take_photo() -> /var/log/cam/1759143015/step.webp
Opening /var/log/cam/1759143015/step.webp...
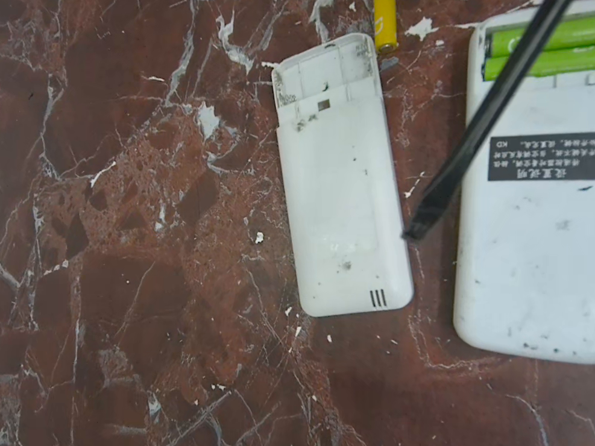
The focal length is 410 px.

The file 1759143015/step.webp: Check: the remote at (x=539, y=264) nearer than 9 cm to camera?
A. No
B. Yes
A. No

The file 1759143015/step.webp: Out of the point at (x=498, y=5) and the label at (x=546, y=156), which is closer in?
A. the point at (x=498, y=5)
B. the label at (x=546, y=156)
B. the label at (x=546, y=156)

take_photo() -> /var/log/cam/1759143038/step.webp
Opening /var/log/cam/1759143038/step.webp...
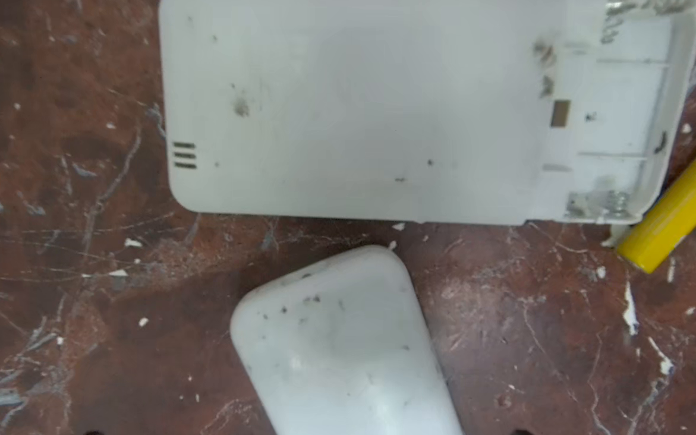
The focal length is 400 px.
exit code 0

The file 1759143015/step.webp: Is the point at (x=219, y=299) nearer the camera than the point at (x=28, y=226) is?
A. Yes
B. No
A. Yes

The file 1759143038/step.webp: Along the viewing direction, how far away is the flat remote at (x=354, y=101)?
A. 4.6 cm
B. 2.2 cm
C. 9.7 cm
C. 9.7 cm

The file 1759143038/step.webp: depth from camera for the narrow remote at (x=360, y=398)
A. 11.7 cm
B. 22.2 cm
A. 11.7 cm

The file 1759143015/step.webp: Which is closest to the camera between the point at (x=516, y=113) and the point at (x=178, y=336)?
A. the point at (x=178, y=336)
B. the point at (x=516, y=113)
B. the point at (x=516, y=113)

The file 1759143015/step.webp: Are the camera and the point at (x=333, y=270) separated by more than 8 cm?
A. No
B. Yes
B. Yes

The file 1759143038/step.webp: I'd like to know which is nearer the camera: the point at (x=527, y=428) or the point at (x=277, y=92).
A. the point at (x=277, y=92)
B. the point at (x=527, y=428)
A. the point at (x=277, y=92)

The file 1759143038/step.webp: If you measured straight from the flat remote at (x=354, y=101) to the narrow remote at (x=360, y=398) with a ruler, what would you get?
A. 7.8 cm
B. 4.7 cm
A. 7.8 cm

